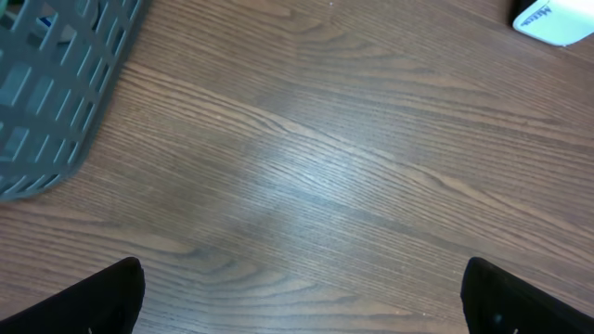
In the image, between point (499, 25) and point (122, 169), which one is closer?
point (122, 169)

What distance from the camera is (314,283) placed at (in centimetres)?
32.8

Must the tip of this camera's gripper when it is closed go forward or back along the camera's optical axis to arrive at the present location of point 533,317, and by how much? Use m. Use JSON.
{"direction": "back", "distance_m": 0.034}

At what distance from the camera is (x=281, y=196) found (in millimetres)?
329

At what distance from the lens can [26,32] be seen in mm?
164

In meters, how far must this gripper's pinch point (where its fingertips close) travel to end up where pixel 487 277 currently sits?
0.053

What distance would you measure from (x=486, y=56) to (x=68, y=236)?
1.703 ft

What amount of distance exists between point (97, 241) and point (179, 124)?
14.2 cm

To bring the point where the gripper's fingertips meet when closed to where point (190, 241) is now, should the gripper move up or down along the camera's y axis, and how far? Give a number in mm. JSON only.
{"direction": "down", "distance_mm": 43}

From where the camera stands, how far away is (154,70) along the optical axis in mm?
318

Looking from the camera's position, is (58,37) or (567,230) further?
(567,230)

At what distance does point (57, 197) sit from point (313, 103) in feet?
0.916

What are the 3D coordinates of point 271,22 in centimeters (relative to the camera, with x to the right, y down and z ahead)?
(-3.0, -16.5, 34.2)

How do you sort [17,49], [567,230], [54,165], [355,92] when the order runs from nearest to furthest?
[17,49] < [54,165] < [355,92] < [567,230]

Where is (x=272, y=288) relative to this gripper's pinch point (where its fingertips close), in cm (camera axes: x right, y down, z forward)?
(-2.6, 9.5, 22.6)

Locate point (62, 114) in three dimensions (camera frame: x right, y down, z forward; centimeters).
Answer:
(-17.6, -4.0, 22.3)

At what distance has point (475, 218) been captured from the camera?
1.185 feet

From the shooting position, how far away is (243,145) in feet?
1.072

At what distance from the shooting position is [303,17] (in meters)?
0.348

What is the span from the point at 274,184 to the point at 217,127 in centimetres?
8.6

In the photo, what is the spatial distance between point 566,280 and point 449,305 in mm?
162

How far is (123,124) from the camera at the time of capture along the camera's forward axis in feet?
1.017

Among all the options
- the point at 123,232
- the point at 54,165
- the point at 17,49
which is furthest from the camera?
the point at 123,232

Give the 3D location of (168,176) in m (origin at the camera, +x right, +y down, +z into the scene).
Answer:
(-0.135, 0.009, 0.313)

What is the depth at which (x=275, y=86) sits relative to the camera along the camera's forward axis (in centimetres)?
33.7

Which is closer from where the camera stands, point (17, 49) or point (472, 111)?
point (17, 49)

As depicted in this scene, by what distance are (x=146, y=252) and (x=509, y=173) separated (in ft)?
1.410
